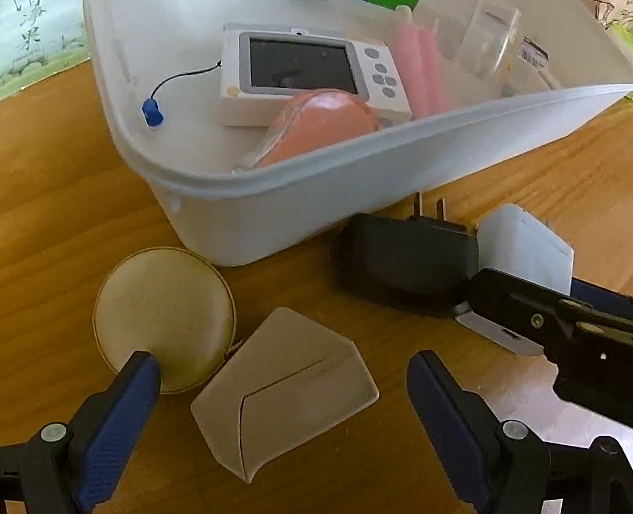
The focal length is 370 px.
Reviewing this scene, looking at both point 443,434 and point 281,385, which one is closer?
point 443,434

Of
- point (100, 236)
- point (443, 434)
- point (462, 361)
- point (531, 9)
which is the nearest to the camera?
point (443, 434)

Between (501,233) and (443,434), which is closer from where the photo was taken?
(443,434)

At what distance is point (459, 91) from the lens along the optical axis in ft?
0.647

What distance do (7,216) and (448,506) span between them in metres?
0.250

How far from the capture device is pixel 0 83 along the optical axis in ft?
0.469

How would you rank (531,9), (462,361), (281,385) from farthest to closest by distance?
1. (531,9)
2. (462,361)
3. (281,385)

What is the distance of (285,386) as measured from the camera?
11.5 centimetres

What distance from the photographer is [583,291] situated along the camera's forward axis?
0.490ft

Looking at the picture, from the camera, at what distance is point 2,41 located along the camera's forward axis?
0.150 metres

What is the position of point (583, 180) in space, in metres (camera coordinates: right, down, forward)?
(0.213, -0.060, 0.230)

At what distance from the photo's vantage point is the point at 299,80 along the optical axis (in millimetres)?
151

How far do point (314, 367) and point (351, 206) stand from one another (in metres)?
0.057

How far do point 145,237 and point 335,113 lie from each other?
9.2 cm

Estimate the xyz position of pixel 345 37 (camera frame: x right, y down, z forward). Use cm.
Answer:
(1.8, -11.5, 16.9)

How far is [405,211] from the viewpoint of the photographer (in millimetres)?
172

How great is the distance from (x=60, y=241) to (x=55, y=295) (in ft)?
0.080

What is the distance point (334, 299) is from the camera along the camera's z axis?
0.501 feet

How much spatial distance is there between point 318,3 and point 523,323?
23.1 cm

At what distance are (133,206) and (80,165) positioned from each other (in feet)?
0.124

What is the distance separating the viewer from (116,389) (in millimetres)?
83

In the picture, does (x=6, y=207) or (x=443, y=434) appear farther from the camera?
(x=6, y=207)

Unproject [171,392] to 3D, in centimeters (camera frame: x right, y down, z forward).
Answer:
(-5.0, 4.8, 11.6)
